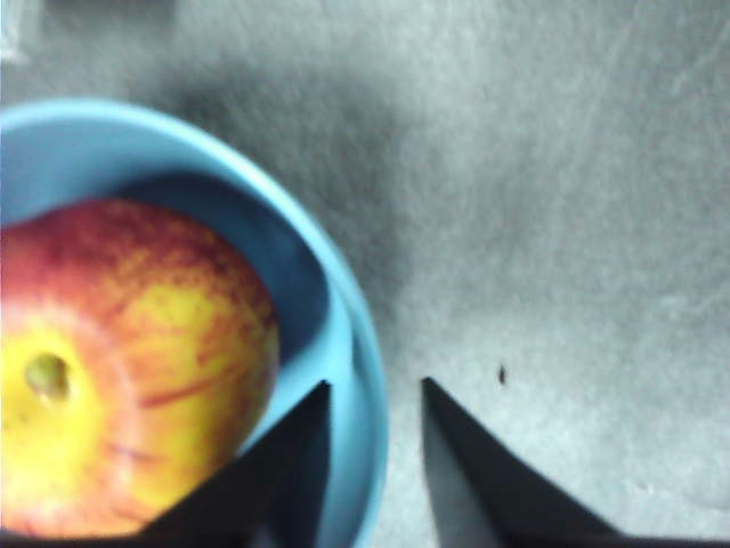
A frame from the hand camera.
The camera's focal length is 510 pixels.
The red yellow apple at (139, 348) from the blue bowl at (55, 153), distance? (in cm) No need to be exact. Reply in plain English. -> From the red yellow apple at (139, 348) to the blue bowl at (55, 153) it is 5 centimeters.
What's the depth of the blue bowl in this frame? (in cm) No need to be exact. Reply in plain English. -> Relative to the camera, the blue bowl sits at a depth of 11 centimeters.
